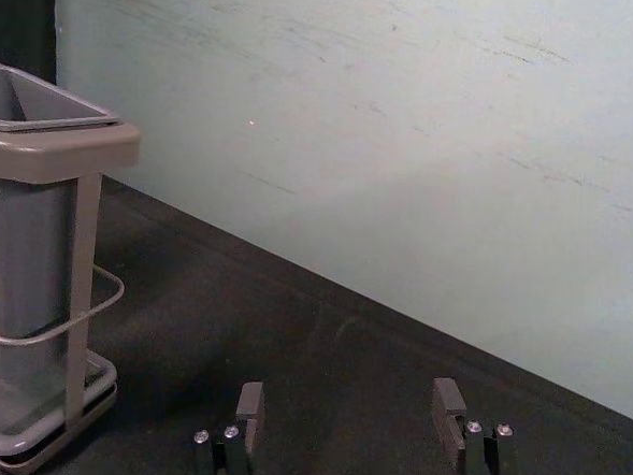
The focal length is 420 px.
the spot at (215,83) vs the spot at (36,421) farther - The spot at (215,83).
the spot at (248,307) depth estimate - 35.8 cm.
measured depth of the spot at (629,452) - 33.2 cm.
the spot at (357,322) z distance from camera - 38.5 cm.
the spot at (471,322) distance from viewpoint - 72.1 cm.
